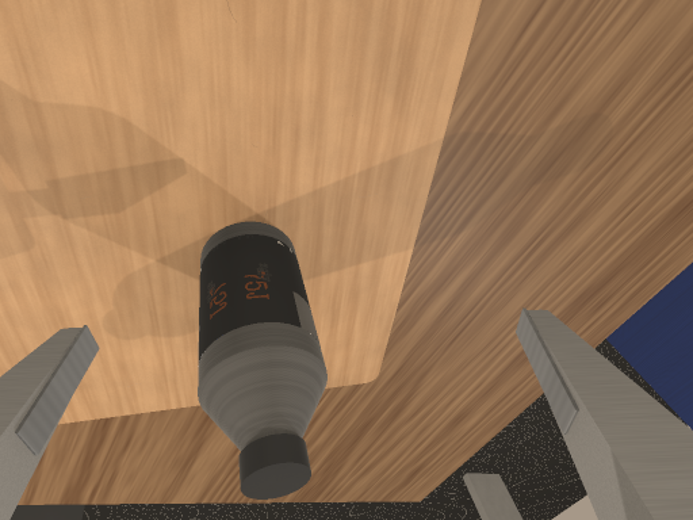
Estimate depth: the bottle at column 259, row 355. 19.6 cm
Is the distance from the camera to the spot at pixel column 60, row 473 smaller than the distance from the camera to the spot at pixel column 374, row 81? no
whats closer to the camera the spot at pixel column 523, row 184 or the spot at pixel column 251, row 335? the spot at pixel column 251, row 335
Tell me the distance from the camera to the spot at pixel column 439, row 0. 22.6 cm
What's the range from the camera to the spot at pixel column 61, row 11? 19.0 cm
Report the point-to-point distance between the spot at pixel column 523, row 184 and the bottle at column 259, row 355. 23.4 cm
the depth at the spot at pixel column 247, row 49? 21.8 cm
